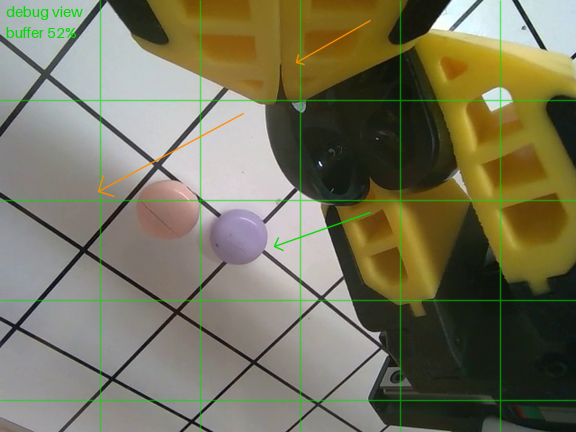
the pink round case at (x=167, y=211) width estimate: 0.049 m
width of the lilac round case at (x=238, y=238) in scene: 0.048 m
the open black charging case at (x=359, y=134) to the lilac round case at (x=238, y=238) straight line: 0.221 m
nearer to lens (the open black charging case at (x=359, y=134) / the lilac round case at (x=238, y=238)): The open black charging case
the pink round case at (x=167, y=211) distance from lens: 0.285 m
